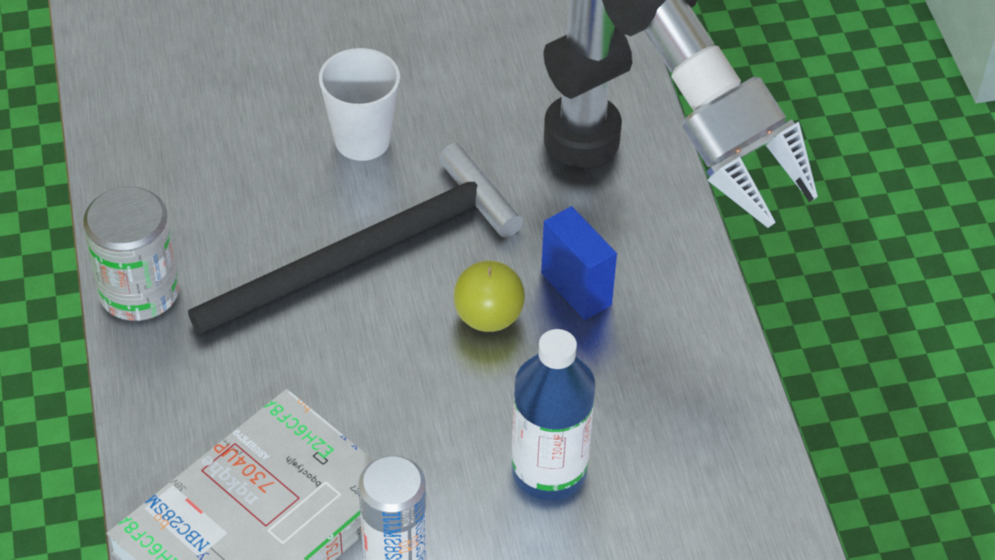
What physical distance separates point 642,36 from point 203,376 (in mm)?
605

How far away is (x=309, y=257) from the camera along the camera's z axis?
189.5 centimetres

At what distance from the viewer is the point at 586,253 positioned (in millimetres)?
1837

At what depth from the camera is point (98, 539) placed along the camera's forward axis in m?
2.599

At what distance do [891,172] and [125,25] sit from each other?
1.323 m

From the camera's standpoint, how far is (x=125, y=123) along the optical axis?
2.032 meters

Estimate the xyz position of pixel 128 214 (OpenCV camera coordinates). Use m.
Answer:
(-0.327, -0.058, 1.813)

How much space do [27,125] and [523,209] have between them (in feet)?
4.283

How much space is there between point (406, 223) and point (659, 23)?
336mm

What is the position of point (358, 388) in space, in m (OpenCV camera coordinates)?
(-0.125, 0.097, 1.834)

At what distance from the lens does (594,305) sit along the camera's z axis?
1.878m

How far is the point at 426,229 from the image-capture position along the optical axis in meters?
1.952

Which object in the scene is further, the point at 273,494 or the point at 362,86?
the point at 362,86

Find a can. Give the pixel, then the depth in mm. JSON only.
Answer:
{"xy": [131, 253], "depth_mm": 1798}

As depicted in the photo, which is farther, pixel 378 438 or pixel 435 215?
pixel 435 215

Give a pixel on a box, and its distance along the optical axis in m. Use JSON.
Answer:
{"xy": [578, 262], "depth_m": 1.840}

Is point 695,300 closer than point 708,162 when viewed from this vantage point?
No

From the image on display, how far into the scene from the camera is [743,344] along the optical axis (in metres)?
1.873

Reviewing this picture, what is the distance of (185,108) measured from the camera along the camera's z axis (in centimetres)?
204.6
